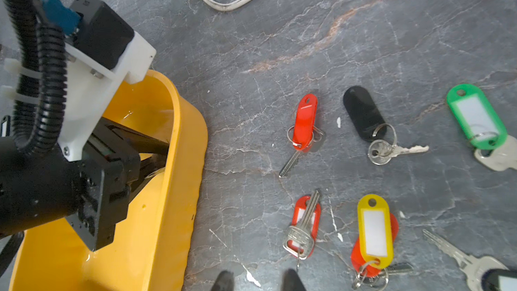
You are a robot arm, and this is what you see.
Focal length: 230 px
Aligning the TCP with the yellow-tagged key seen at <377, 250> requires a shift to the right.
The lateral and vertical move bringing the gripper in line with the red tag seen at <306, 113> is 4.1 cm right and 2.0 cm up.
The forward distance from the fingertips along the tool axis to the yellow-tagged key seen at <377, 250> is 5.6 cm.
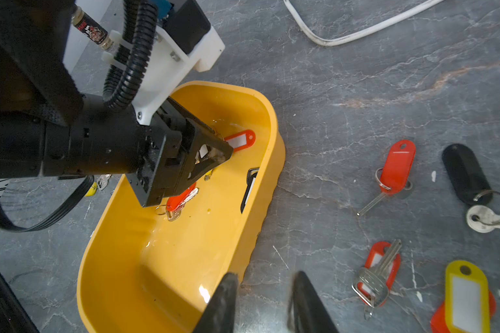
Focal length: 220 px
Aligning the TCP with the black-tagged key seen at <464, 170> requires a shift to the right.
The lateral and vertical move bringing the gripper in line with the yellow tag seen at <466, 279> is 14.2 cm right and 5.6 cm down.
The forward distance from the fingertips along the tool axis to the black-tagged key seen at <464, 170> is 9.0 cm.
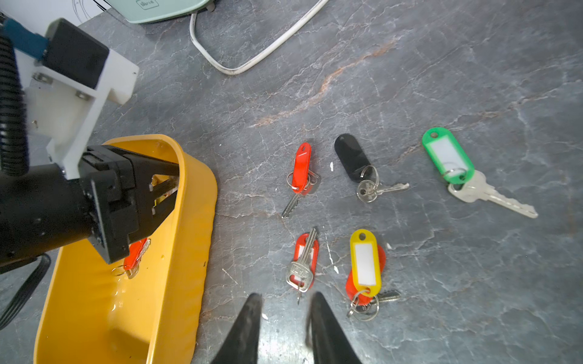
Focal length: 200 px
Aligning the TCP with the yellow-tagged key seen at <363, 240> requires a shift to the right.
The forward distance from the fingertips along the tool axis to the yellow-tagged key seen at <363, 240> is 7.3 cm.
